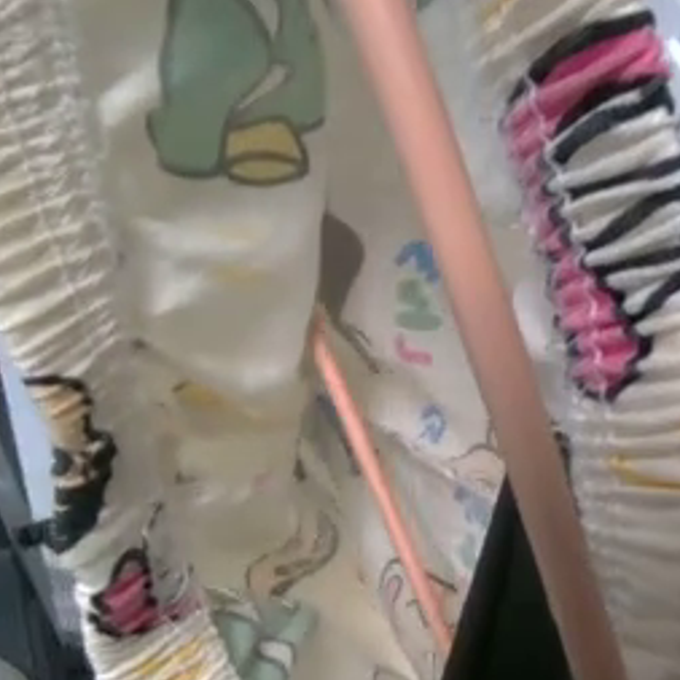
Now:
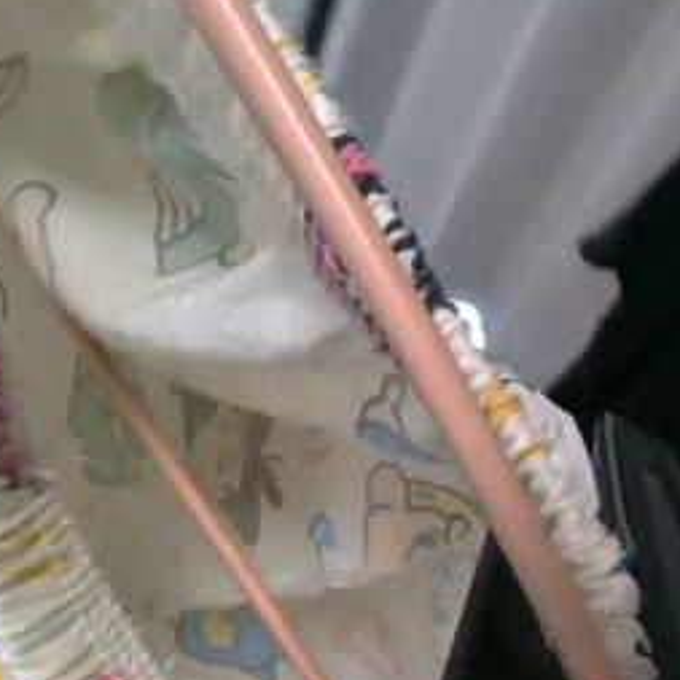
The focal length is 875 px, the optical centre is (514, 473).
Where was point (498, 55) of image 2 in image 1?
out of view
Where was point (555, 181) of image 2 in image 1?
out of view
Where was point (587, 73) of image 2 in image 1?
out of view
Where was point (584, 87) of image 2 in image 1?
out of view
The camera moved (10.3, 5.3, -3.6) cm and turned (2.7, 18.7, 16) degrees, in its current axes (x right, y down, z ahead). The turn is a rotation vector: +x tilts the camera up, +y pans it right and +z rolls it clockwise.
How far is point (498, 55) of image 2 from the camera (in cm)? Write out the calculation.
Same point in image 1: out of view, so can't triangulate
Depth ≈ 130.3 cm
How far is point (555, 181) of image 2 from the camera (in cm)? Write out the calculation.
Same point in image 1: out of view, so can't triangulate
Depth ≈ 133.5 cm
